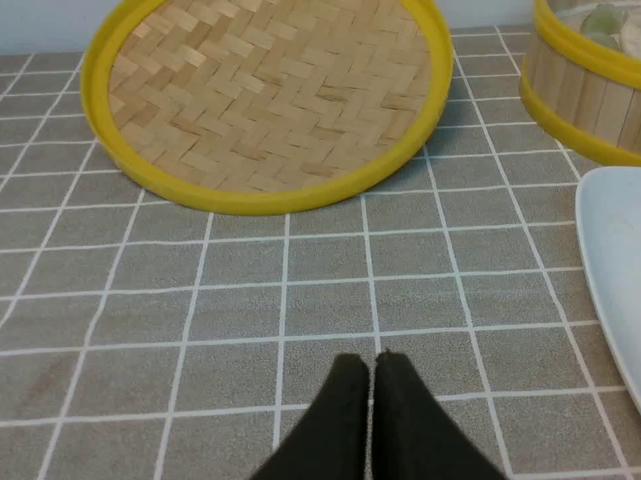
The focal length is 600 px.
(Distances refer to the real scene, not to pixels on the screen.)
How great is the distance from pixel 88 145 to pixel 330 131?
0.564 ft

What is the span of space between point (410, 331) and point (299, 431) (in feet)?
0.709

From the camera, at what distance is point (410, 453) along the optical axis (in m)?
0.079

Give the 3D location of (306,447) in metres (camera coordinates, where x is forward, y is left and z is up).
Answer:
(0.081, 0.002, -0.028)

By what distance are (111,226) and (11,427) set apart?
0.135 meters

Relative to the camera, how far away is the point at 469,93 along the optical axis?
18.79 inches

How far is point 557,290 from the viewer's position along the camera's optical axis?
311 millimetres

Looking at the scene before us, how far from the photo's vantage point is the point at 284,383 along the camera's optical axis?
0.902 feet

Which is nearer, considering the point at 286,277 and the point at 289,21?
the point at 286,277

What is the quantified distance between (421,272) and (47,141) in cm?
29.0

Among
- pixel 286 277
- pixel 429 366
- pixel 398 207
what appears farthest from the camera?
pixel 398 207

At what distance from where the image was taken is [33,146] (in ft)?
1.445

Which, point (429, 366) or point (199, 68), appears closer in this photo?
point (429, 366)

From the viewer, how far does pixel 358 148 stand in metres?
0.397

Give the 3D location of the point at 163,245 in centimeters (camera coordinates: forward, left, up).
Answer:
(35.3, 9.0, -0.3)

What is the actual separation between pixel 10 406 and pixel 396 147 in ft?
0.828

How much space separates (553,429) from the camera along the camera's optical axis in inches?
9.86

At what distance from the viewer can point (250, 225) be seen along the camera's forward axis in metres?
0.363

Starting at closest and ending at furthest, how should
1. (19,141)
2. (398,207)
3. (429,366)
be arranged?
(429,366) < (398,207) < (19,141)

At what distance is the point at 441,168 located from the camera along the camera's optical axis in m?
0.401

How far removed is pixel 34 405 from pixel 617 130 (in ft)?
1.186

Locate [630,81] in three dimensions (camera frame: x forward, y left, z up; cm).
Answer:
(35.4, -18.6, 9.5)
